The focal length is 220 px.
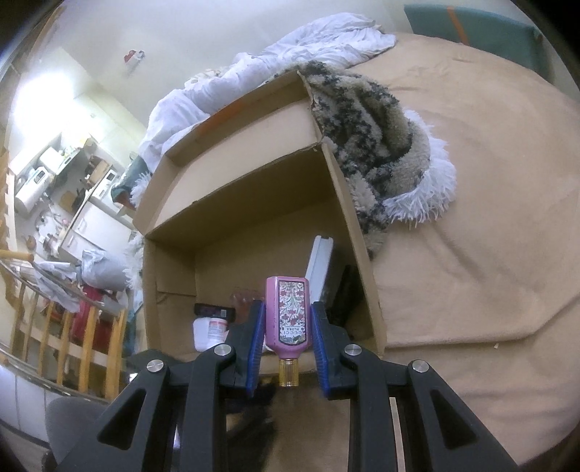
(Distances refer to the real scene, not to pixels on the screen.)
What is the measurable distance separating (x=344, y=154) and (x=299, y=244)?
0.133 m

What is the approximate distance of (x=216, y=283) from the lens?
1.102 ft

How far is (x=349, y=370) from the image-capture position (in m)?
0.071

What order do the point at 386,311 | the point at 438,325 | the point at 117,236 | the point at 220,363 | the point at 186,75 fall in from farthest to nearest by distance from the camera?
the point at 117,236 → the point at 186,75 → the point at 386,311 → the point at 438,325 → the point at 220,363

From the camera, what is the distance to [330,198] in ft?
0.909

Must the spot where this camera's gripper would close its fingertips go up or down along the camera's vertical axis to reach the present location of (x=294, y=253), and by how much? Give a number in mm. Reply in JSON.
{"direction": "up", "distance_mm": 34}

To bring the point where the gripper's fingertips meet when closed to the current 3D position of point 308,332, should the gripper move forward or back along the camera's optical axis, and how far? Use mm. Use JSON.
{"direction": "back", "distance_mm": 18}

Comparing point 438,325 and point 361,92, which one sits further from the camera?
point 361,92

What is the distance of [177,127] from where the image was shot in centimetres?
55.5

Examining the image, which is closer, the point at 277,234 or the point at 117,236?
the point at 277,234

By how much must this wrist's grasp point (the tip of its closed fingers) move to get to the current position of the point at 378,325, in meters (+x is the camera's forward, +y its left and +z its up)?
(0.011, -0.061, -0.014)

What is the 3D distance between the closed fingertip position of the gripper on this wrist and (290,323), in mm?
18

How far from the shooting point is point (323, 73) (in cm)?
26.9

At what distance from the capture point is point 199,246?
35.7 centimetres

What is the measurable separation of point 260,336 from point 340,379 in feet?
0.139

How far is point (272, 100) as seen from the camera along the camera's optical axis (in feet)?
0.952

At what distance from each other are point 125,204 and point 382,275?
675mm

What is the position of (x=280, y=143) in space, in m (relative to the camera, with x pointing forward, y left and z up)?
(0.214, 0.008, 0.113)

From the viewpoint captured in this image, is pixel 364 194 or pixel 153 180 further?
pixel 153 180

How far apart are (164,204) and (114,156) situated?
3261 millimetres

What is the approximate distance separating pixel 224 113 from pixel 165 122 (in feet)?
1.315

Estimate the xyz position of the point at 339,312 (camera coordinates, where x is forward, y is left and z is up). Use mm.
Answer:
(228, -54, -65)

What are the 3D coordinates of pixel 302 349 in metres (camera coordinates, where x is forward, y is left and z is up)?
(0.107, -0.007, -0.050)

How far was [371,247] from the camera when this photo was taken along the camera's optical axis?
251mm

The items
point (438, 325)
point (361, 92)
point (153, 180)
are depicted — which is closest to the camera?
point (438, 325)

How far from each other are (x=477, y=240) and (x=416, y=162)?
0.402 feet

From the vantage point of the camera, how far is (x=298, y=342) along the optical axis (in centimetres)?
10.7
